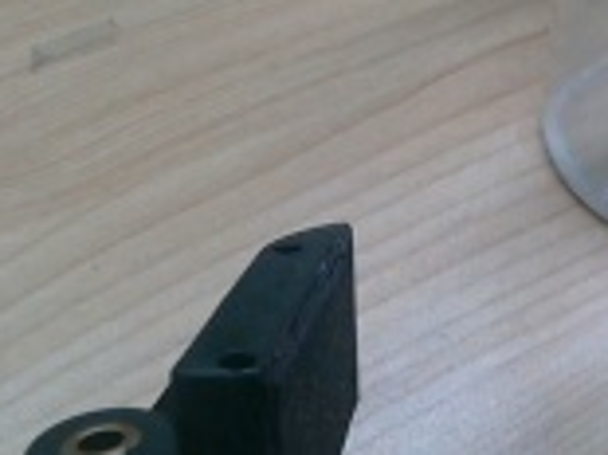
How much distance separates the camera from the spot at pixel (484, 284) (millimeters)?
164 millimeters
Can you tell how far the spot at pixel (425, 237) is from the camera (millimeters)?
173 millimeters
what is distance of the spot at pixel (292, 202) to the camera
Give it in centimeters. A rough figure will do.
18 centimeters
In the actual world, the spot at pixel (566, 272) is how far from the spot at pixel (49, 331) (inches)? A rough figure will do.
4 inches
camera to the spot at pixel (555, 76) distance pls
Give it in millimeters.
170 millimeters
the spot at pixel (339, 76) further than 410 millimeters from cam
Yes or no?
No
